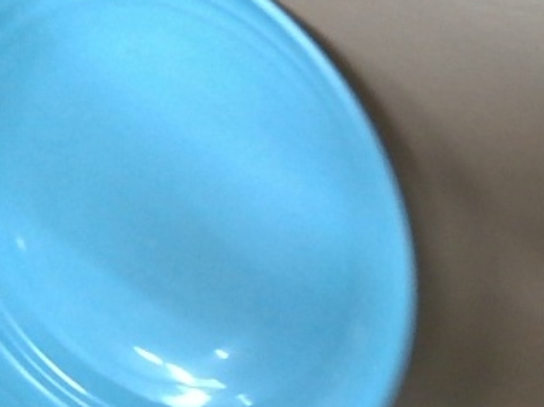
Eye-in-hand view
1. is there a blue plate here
yes
